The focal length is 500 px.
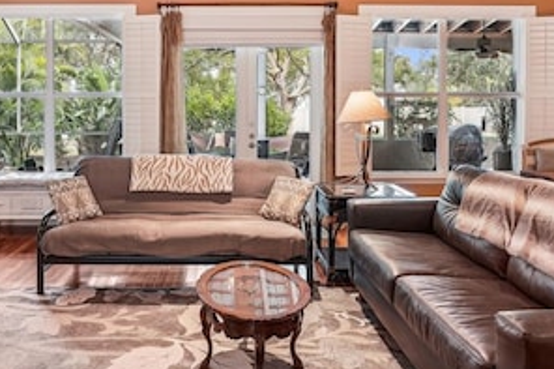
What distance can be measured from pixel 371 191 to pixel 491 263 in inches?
47.9

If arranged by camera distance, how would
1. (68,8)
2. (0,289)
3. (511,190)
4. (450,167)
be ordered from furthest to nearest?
(450,167) → (68,8) → (0,289) → (511,190)

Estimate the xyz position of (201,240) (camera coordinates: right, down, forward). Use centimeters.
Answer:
(-51, 34, 329)

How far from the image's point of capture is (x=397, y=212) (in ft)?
11.3

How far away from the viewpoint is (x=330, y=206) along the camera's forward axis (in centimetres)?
368

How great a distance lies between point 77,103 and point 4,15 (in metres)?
1.15

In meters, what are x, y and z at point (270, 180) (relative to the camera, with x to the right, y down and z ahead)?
(-0.07, -0.05, 3.91)

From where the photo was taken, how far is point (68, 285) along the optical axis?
3.52m

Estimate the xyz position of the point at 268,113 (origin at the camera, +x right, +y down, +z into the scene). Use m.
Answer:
(-0.11, -0.78, 5.22)

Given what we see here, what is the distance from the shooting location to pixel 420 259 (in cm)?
285

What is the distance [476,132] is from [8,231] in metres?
4.93

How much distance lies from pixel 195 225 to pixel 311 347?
42.5 inches

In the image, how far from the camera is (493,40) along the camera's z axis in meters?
5.29

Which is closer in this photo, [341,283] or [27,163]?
[341,283]

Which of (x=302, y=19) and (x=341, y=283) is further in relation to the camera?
(x=302, y=19)

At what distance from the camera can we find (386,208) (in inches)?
136

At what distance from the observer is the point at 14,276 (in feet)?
12.0

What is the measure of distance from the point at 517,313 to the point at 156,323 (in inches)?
77.8

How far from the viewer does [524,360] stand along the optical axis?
5.31 feet

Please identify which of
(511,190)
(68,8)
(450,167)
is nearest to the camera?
(511,190)

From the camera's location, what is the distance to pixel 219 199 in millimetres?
3852

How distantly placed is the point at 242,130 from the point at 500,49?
2870 millimetres

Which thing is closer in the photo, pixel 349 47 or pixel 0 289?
pixel 0 289
